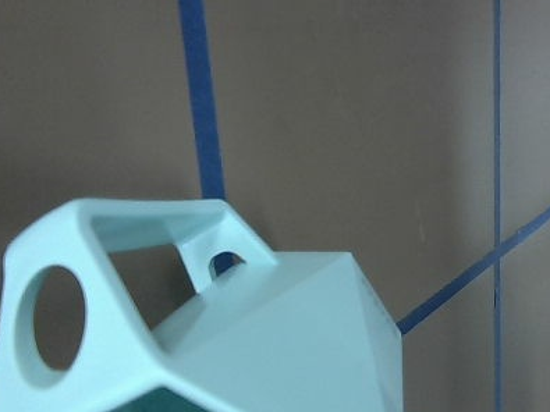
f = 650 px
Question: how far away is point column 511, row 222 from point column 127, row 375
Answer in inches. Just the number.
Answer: 14.3

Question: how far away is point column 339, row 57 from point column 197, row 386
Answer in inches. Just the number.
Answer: 6.8

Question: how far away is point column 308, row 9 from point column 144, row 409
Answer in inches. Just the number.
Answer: 6.1

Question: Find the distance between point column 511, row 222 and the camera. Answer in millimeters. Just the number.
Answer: 432

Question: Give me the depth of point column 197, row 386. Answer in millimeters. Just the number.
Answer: 128

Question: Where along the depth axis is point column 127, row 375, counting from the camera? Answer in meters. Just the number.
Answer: 0.124

